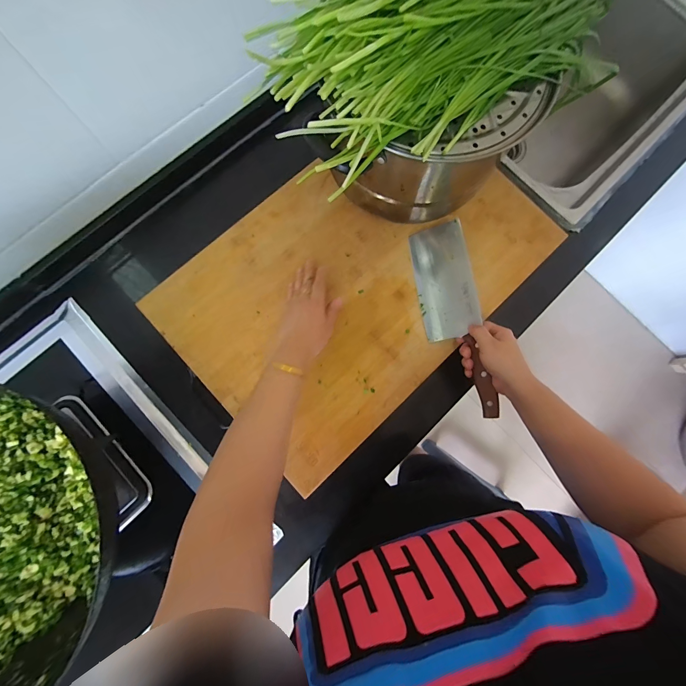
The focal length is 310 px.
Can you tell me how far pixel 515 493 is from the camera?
44.94 inches

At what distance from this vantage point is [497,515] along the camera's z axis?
0.247 m

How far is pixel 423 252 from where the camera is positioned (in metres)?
0.650

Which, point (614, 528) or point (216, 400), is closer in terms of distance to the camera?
point (614, 528)

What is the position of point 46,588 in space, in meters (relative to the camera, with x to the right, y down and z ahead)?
(-0.322, 0.266, 0.333)

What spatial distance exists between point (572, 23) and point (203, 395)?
646mm

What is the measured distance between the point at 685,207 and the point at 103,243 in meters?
1.551

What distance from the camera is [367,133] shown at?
30.6 centimetres

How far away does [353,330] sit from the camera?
1.578 feet

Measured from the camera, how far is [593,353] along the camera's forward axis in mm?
1468

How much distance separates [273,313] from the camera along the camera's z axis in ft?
1.550

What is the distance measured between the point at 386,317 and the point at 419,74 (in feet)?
0.950

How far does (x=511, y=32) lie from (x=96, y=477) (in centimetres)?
61.2

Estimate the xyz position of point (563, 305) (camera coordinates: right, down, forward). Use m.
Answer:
(1.064, -0.181, 1.480)

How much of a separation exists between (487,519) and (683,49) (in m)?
1.026

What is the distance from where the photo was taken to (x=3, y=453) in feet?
1.113

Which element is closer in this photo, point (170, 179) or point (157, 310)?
point (157, 310)

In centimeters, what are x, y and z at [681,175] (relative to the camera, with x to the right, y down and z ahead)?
(101.8, -50.3, 92.2)

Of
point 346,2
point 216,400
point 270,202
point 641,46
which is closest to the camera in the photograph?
point 346,2

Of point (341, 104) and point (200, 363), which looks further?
point (200, 363)

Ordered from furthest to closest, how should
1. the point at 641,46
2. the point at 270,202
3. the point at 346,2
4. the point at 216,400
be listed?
the point at 641,46
the point at 270,202
the point at 216,400
the point at 346,2

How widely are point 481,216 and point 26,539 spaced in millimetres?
724

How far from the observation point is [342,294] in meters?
0.485
